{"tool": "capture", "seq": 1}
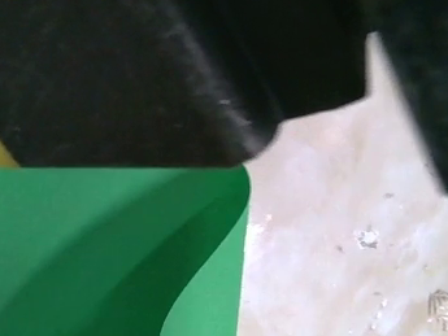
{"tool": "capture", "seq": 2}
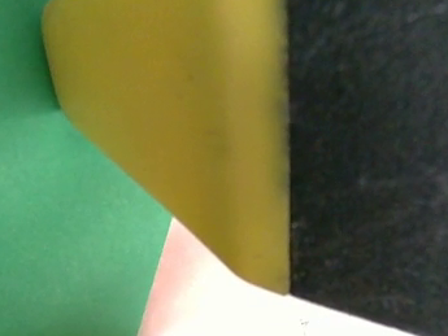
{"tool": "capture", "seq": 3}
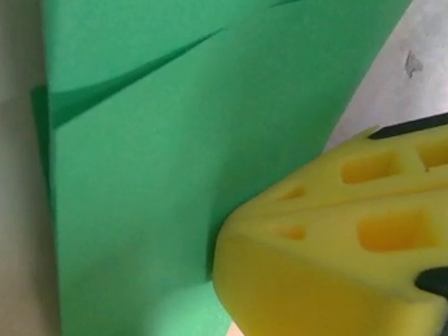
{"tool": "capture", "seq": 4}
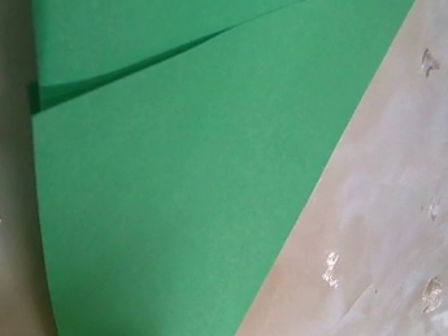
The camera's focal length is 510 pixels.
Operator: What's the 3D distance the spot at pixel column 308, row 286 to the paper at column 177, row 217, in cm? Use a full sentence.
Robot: The segment joining the spot at pixel column 308, row 286 and the paper at column 177, row 217 has a length of 5.5 centimeters.
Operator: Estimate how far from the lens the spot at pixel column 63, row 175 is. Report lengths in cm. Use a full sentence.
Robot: The spot at pixel column 63, row 175 appears at a camera distance of 6.3 centimeters.
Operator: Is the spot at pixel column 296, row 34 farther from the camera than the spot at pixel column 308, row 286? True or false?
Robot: false
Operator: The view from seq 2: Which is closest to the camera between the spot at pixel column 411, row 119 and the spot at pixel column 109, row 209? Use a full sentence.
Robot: In the comparison between the spot at pixel column 411, row 119 and the spot at pixel column 109, row 209, the closer to the camera is the spot at pixel column 411, row 119.
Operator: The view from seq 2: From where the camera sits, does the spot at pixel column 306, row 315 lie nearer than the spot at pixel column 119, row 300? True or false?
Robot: false
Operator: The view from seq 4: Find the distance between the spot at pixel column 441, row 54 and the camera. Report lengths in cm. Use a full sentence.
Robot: As far as I can tell, the spot at pixel column 441, row 54 is 14.4 centimeters from the camera.
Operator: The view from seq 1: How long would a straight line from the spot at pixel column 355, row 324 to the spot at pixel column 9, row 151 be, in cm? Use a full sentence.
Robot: The vector from the spot at pixel column 355, row 324 to the spot at pixel column 9, row 151 has a length of 12.4 centimeters.
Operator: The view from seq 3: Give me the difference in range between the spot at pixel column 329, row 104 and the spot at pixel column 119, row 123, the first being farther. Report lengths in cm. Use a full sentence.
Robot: Behind the spot at pixel column 119, row 123, at a greater camera distance, sits the spot at pixel column 329, row 104, by 4.2 centimeters.
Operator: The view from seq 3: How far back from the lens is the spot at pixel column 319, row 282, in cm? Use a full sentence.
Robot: The distance from the camera to the spot at pixel column 319, row 282 is 6.8 centimeters.
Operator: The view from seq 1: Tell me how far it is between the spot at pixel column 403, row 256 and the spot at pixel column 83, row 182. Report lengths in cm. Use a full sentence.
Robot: The spot at pixel column 83, row 182 lies at a distance from the spot at pixel column 403, row 256 of about 10.6 centimeters.
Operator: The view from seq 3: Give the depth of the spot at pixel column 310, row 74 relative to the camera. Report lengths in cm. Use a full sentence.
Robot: Relative to the camera, the spot at pixel column 310, row 74 sits at a depth of 9.9 centimeters.
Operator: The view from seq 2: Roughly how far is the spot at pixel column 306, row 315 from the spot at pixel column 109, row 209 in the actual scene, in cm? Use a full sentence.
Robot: The real-world distance between the spot at pixel column 306, row 315 and the spot at pixel column 109, row 209 is approximately 7.0 centimeters.
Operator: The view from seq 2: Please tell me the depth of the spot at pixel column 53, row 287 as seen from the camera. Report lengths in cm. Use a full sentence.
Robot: Measured from the camera, the spot at pixel column 53, row 287 is 7.1 centimeters away.
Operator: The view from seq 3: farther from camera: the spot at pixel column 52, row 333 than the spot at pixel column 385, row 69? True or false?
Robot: false
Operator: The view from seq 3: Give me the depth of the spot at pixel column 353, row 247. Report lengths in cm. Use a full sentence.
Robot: The spot at pixel column 353, row 247 lies at roughly 7.0 centimeters from the camera.
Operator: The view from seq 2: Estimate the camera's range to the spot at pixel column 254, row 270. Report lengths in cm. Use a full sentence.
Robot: The camera sees the spot at pixel column 254, row 270 at a depth of 4.4 centimeters.
